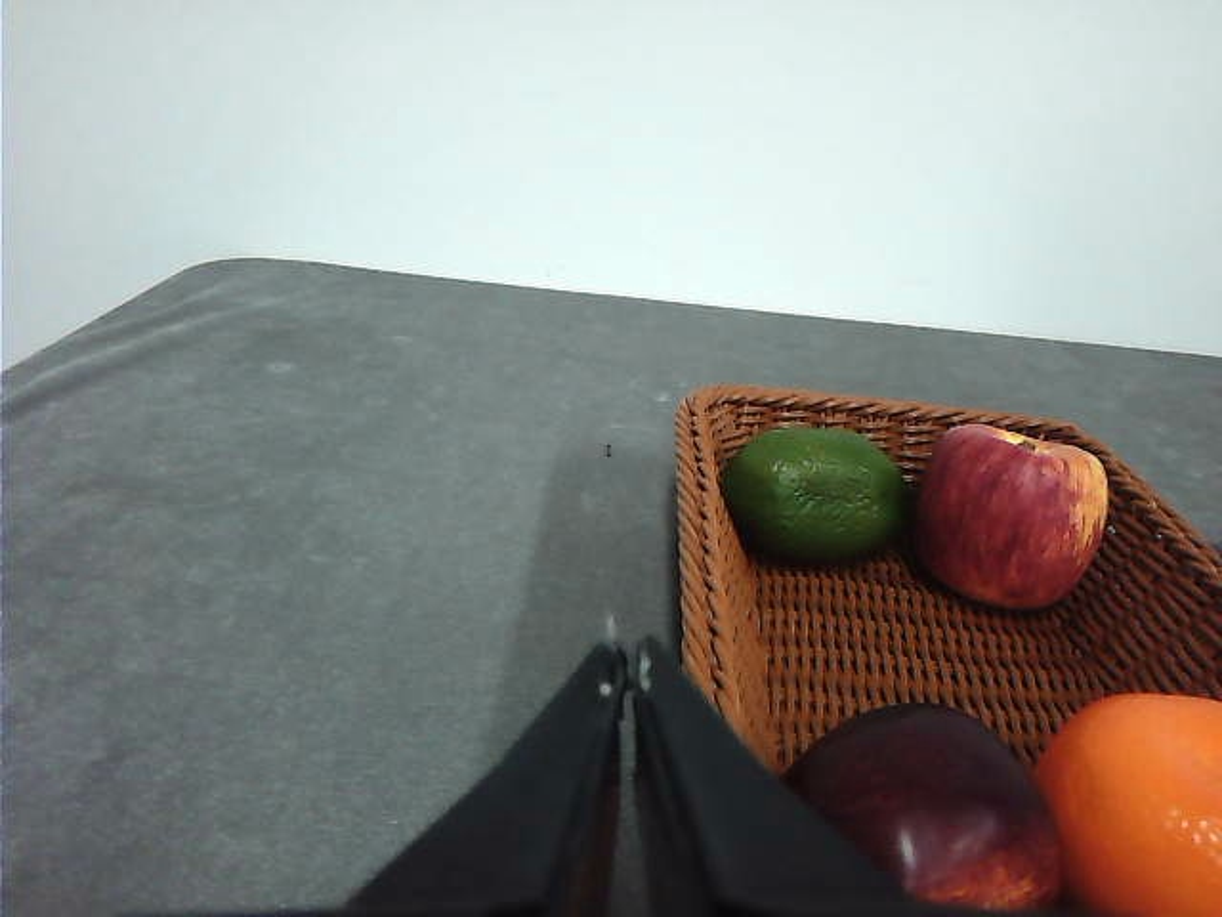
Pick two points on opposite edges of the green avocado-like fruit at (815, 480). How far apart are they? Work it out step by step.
Real size ~ 5.8 cm
Endpoints: (815, 426), (815, 564)
Apparent size = 564 - 426 = 138 px
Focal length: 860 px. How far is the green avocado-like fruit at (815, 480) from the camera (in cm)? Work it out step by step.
Depth = focal length * real size / apparent size = 860 * 5.8 / 138 = 36.1 cm
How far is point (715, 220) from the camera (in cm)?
70.5
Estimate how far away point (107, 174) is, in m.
0.695
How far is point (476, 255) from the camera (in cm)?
72.1
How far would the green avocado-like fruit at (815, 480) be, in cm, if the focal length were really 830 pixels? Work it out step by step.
Depth = focal length * real size / apparent size = 830 * 5.8 / 138 = 34.9 cm
